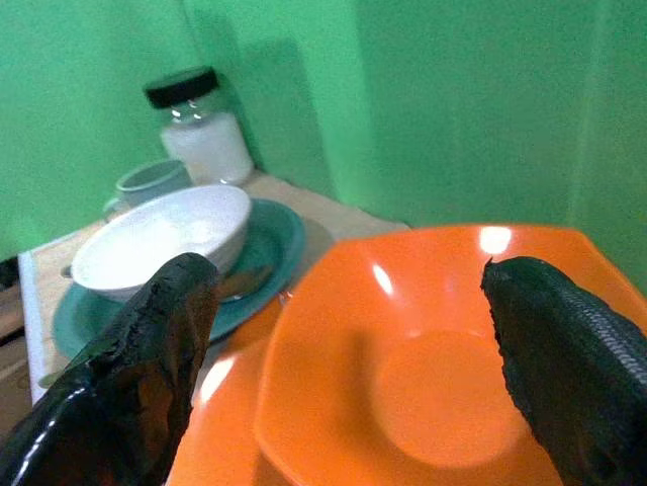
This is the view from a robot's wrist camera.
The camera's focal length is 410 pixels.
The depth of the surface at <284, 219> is 401 mm.
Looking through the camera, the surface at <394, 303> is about 262 mm away.
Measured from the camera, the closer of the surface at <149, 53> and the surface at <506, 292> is the surface at <506, 292>.
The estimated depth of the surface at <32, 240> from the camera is 562 mm.
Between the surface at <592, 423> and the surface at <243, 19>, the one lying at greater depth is the surface at <243, 19>.
